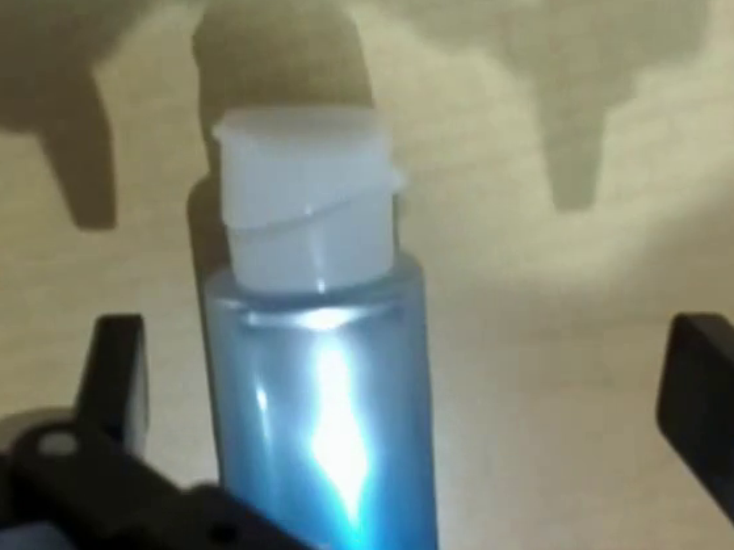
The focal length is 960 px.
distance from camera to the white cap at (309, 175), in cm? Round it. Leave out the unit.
16
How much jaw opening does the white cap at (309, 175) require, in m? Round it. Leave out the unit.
0.03
